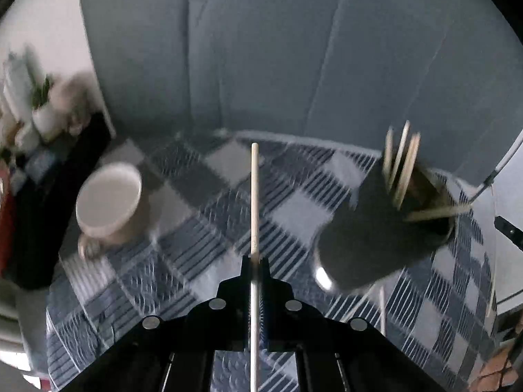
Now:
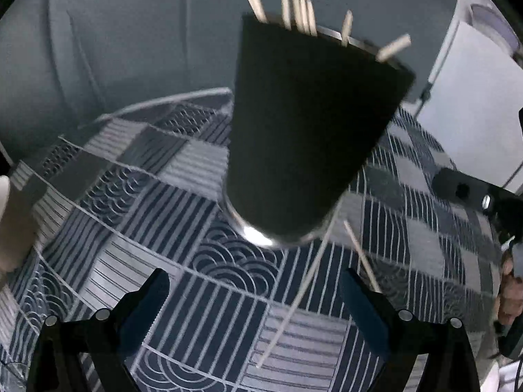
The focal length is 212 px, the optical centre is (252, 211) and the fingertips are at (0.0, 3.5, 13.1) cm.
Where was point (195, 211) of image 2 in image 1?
[292, 252]
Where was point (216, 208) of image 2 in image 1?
[306, 254]
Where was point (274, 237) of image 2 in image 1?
[335, 285]
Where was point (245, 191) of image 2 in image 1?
[334, 249]
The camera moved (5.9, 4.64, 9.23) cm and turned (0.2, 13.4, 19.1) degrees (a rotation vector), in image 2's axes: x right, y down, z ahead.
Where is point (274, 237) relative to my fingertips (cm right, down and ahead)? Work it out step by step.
In image 1: (335, 285)
Lens distortion: too large to triangulate
Estimated depth ≈ 18.8 cm
Right of the camera = (x − centre x) × depth ÷ focal length = (274 − 252) × 18.8 ÷ 212 = 2.0 cm
Down from the camera = (y − centre y) × depth ÷ focal length = (237 − 211) × 18.8 ÷ 212 = 2.3 cm
Offset = (right, down, depth) − fingertips = (2.0, 2.3, 18.8) − (0.0, 3.5, 13.1) = (2.0, -1.2, 5.7) cm
Between the fingers? no
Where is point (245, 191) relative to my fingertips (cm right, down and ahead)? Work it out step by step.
In image 1: (334, 249)
Lens distortion: too large to triangulate
Estimated depth ≈ 15.9 cm
Right of the camera = (x − centre x) × depth ÷ focal length = (245 − 252) × 15.9 ÷ 212 = -0.5 cm
Down from the camera = (y − centre y) × depth ÷ focal length = (191 − 211) × 15.9 ÷ 212 = -1.5 cm
Offset = (right, down, depth) − fingertips = (-0.5, -1.5, 15.9) − (0.0, 3.5, 13.1) = (-0.5, -5.0, 2.8) cm
Between the fingers? no
